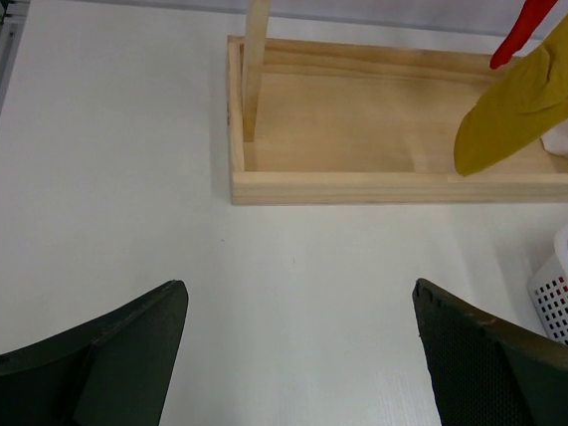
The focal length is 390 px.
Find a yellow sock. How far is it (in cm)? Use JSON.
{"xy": [559, 79], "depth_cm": 33.1}
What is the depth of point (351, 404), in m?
0.40
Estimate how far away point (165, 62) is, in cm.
55.6
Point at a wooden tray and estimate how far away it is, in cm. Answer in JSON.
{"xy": [349, 123], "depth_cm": 55.5}
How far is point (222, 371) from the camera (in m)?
0.39
